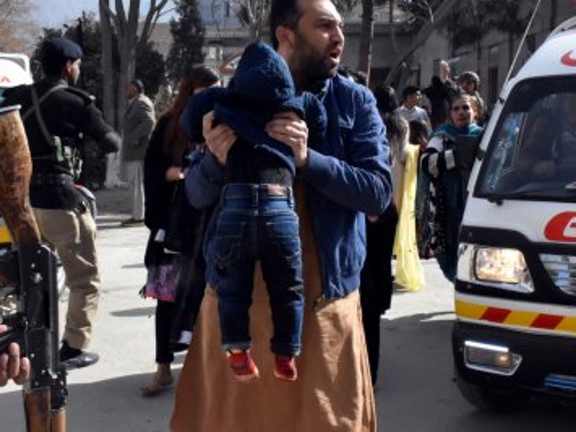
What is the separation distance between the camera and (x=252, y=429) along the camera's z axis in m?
2.65

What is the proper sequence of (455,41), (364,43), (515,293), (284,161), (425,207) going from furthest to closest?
(455,41) > (364,43) > (425,207) > (515,293) > (284,161)

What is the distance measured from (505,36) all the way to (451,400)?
902 inches

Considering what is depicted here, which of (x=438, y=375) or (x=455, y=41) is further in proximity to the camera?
(x=455, y=41)

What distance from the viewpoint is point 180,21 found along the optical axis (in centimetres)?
2545

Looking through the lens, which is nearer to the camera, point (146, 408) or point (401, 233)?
point (146, 408)

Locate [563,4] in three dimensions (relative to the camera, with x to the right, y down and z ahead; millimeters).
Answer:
(6899, -5308, 24040)

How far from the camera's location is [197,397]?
277 centimetres

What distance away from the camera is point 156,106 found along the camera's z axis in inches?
854

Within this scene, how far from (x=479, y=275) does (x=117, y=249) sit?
6.60 m

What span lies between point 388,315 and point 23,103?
127 inches

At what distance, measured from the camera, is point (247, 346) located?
250 cm

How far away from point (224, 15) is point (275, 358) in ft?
89.8

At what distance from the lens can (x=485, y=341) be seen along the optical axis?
4228mm

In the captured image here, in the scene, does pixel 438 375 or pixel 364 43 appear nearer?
pixel 438 375

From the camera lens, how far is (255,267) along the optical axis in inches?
101

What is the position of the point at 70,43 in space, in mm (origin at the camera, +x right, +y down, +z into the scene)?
(-1335, -1062, 5690)

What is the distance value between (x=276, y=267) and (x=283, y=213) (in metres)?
0.14

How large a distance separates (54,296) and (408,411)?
3.20 meters

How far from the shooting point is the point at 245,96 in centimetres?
248

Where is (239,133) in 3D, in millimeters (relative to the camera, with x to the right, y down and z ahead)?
(-130, -218, 2493)

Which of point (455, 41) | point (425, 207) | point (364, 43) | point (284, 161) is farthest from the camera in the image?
point (455, 41)

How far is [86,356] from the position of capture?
226 inches
